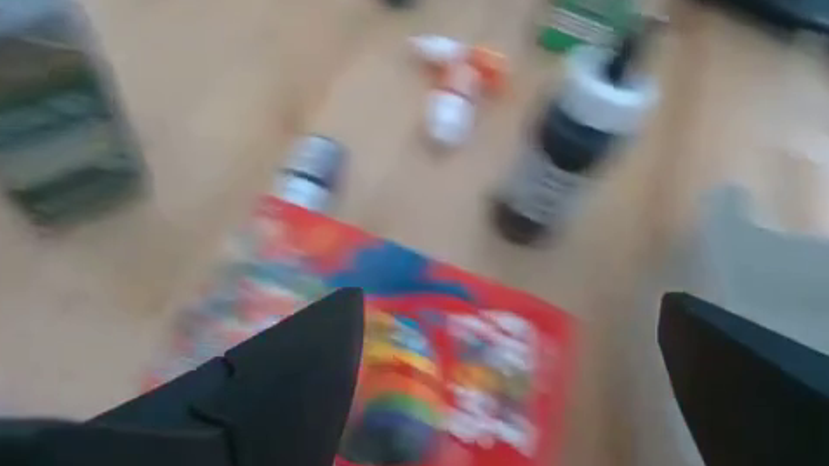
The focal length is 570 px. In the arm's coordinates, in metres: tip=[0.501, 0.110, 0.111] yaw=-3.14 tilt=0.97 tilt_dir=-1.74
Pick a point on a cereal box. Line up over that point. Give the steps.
Cereal box: at (379, 357)
Spot straight below the gripper: (439, 412)
Offset right in the picture: about -0.020 m
Offset up in the picture: about 0.015 m
Picture right, in the arm's axes = (cos(yaw), sin(yaw)) = (cos(-3.14), sin(-3.14)) = (-1.000, -0.002)
Picture up, in the arm's axes = (-sin(yaw), cos(yaw)) = (0.002, -1.000)
Move = offset right * picture right + offset up * picture up = -0.020 * (-1.000, -0.002) + 0.015 * (0.002, -1.000) = (0.020, -0.015) m
New position = tip + move = (0.501, 0.110) + (0.020, -0.015) = (0.521, 0.095) m
Distance to move = sqrt(0.020^2 + (-0.015)^2) = 0.025 m
Lined up to begin with (within 0.02 m)? 0.025 >= 0.02, so no
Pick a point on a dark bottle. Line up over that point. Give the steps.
Dark bottle: at (570, 133)
Spot straight below the gripper: (439, 412)
Offset right in the picture: about 0.036 m
Offset up in the picture: about 0.089 m
Picture right, in the arm's axes = (cos(yaw), sin(yaw)) = (cos(-3.14), sin(-3.14)) = (-1.000, -0.002)
Picture up, in the arm's axes = (-sin(yaw), cos(yaw)) = (0.002, -1.000)
Move = offset right * picture right + offset up * picture up = 0.036 * (-1.000, -0.002) + 0.089 * (0.002, -1.000) = (-0.036, -0.089) m
New position = tip + move = (0.501, 0.110) + (-0.036, -0.089) = (0.465, 0.021) m
Distance to move = sqrt((-0.036)^2 + (-0.089)^2) = 0.096 m
Lined up to begin with (within 0.02 m)? 0.096 >= 0.02, so no
